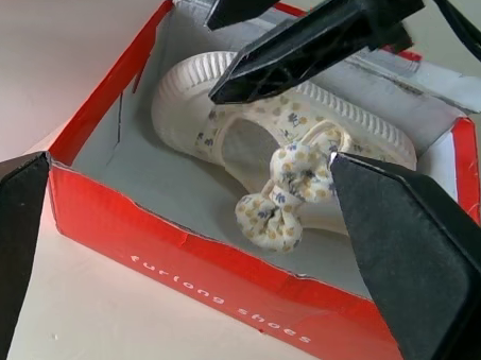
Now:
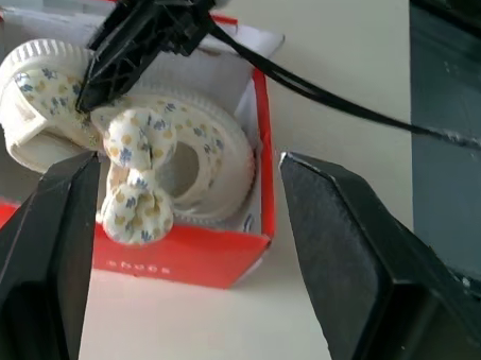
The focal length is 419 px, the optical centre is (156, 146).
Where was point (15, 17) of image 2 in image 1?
[189, 7]
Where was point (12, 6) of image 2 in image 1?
out of view
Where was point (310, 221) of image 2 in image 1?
on the gripper
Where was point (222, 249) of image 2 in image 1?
hidden
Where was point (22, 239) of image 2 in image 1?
on the gripper
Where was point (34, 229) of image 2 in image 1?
on the gripper
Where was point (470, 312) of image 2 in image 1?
on the gripper
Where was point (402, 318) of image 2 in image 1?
on the gripper
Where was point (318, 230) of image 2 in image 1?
on the gripper
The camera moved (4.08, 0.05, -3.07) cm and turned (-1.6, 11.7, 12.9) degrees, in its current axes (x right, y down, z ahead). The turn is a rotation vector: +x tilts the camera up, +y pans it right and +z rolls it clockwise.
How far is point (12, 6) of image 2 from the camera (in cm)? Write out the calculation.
In image 1: out of view, so can't triangulate
Estimated depth ≈ 27.3 cm
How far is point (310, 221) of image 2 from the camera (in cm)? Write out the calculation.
In image 1: it moves with the camera, so can't triangulate
Estimated depth ≈ 8.6 cm
